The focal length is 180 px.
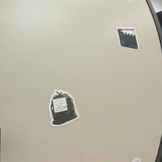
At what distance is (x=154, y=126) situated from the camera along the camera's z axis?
30.9cm

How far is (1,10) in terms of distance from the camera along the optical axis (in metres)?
0.21

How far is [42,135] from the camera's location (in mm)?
218

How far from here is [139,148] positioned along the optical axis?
292 millimetres

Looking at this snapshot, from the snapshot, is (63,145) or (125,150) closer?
(63,145)

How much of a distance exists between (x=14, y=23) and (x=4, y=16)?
1.7cm

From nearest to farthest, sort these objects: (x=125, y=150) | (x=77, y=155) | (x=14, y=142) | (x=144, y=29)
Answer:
(x=14, y=142)
(x=77, y=155)
(x=125, y=150)
(x=144, y=29)

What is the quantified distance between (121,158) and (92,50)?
0.19 meters

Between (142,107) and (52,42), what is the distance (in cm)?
18.4

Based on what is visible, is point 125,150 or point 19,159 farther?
point 125,150

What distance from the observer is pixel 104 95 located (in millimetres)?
264

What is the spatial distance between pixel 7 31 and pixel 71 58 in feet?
0.30

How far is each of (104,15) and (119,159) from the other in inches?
10.21

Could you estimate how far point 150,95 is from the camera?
30.7 cm

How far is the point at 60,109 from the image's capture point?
232 mm

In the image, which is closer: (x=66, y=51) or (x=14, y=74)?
(x=14, y=74)

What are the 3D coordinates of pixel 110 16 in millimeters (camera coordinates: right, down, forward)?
(59, -120, 291)

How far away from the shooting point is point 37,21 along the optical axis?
0.768ft

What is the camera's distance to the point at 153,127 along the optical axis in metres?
0.31

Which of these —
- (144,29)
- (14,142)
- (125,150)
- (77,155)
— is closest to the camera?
(14,142)

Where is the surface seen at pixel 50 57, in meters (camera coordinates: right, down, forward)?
(-0.037, -0.035, 0.234)

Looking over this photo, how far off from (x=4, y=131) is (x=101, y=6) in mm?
266

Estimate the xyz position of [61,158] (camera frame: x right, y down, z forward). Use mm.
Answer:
(-19, 118, 227)
